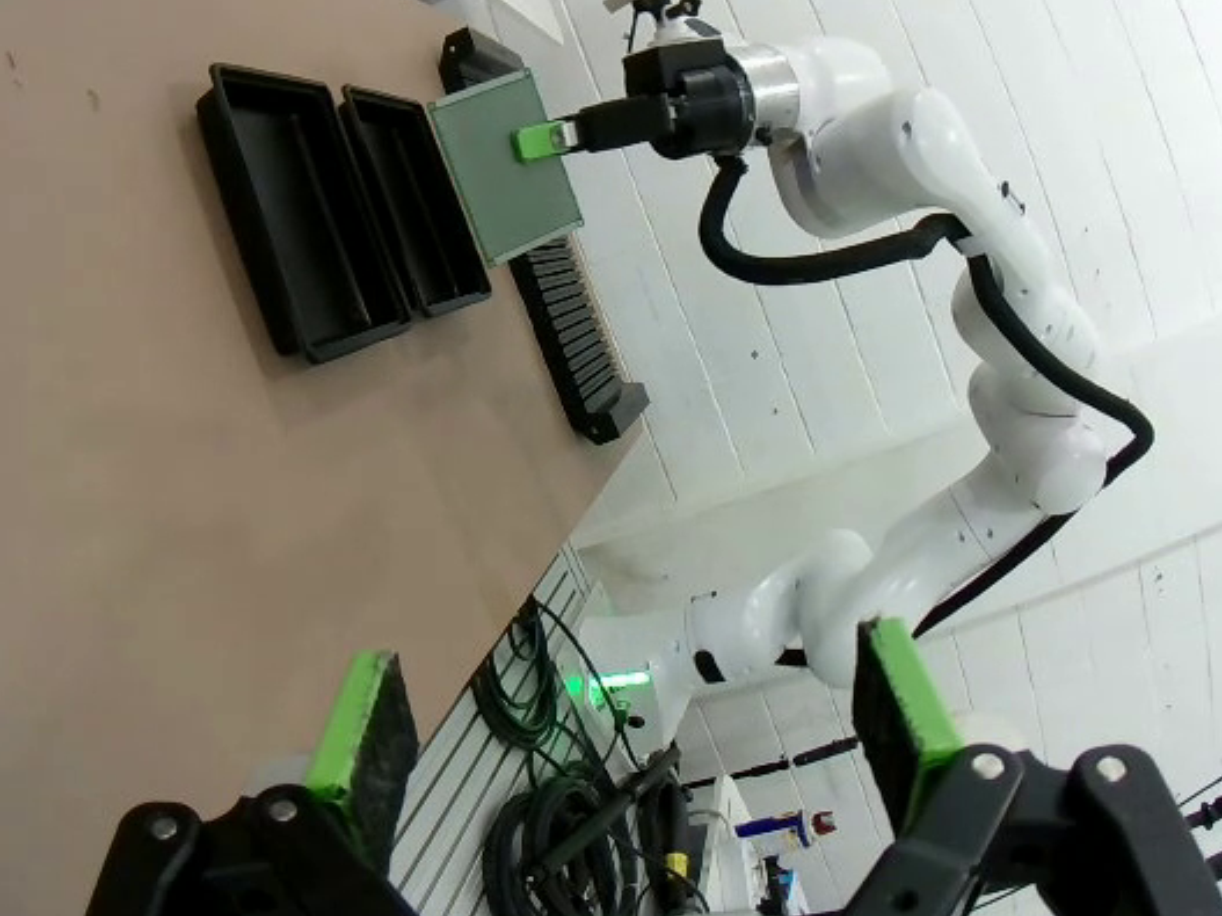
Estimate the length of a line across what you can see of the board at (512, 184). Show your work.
Actual size ~ 11.9 cm
Edges: (476, 86), (536, 247)
Size in pixels = sqrt((536 - 476)**2 + (247 - 86)**2) = 172 px
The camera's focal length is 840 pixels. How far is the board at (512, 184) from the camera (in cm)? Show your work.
Distance from the camera = focal length * actual size / size in pixels = 840 * 11.9 / 172 = 58.1 cm
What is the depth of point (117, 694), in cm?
27.0
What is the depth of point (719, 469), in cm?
214.0
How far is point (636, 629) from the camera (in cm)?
103.6
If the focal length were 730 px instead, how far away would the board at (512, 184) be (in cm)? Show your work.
Distance from the camera = focal length * actual size / size in pixels = 730 * 11.9 / 172 = 50.5 cm
